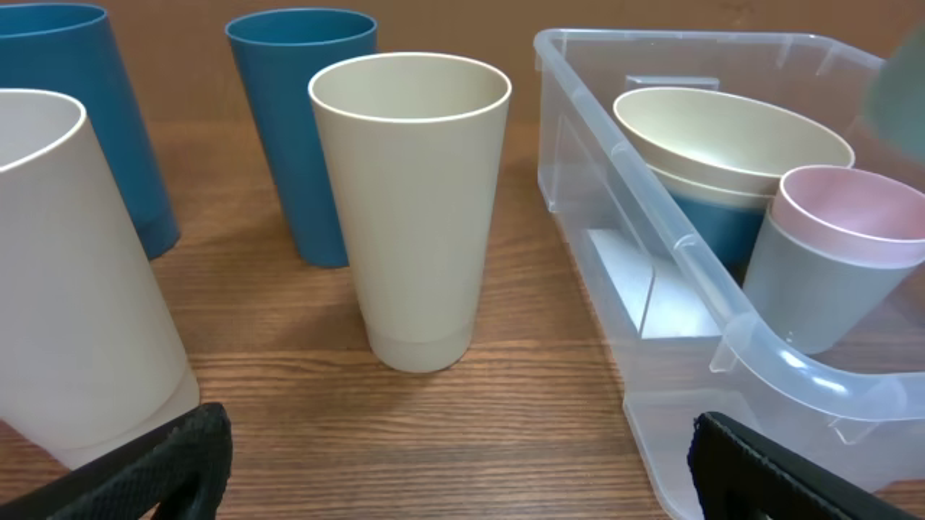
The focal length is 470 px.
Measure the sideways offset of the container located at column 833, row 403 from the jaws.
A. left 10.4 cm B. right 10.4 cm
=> B
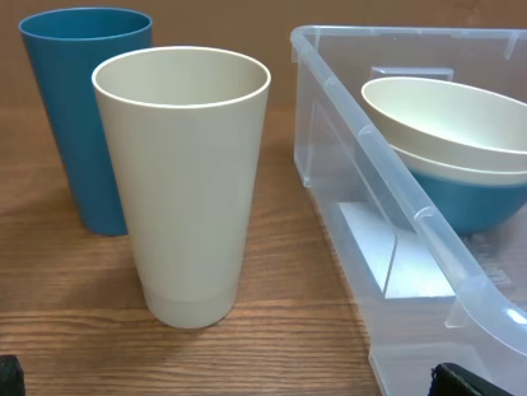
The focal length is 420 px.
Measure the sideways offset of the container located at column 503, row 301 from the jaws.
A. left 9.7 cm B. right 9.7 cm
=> B
